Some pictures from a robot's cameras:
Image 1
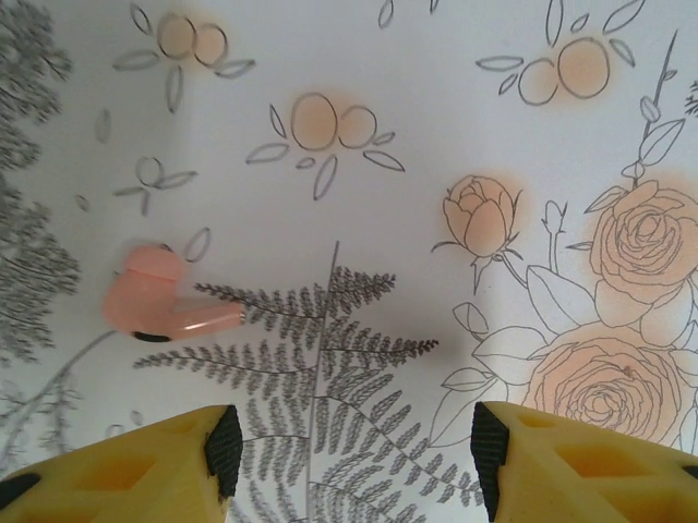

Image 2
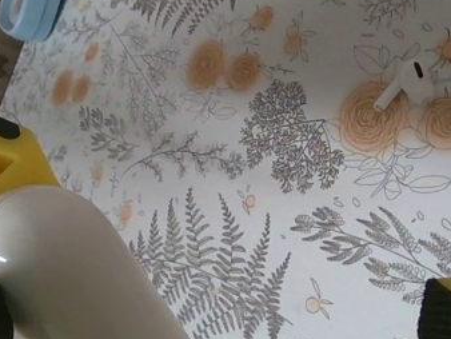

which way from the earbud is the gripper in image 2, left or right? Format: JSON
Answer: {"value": "left"}
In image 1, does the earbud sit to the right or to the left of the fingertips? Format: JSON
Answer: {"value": "left"}
